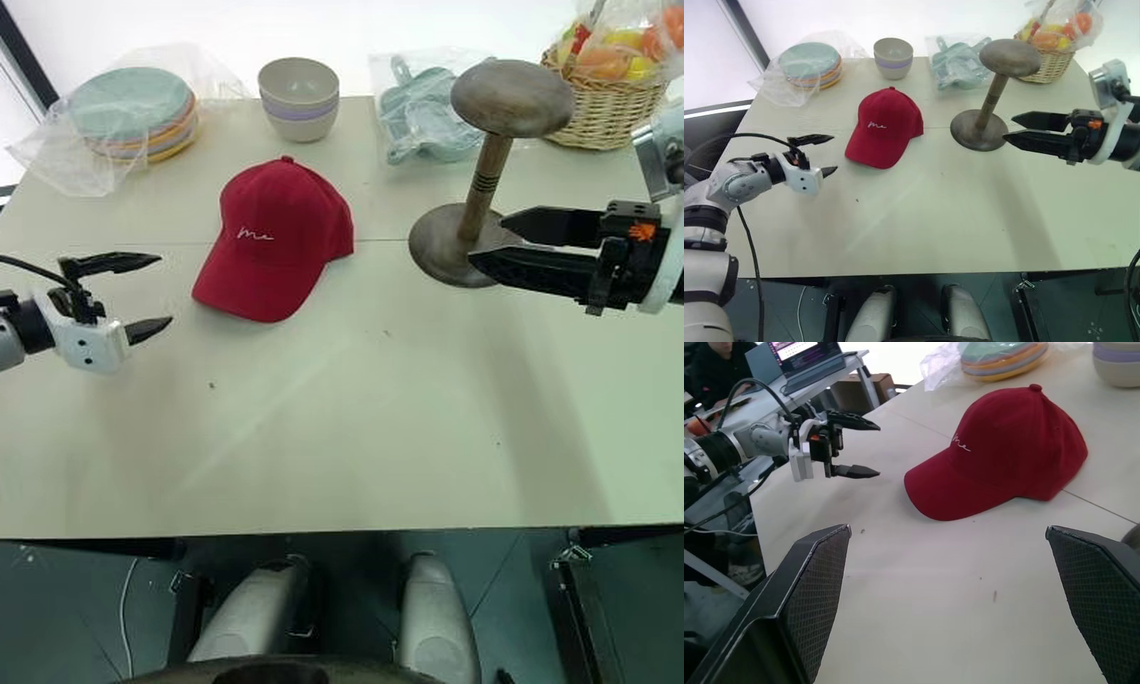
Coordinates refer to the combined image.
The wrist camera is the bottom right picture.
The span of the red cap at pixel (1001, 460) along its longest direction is 19.6 cm.
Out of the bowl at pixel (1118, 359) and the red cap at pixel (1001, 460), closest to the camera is the red cap.
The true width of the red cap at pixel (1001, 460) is 13.5 cm.
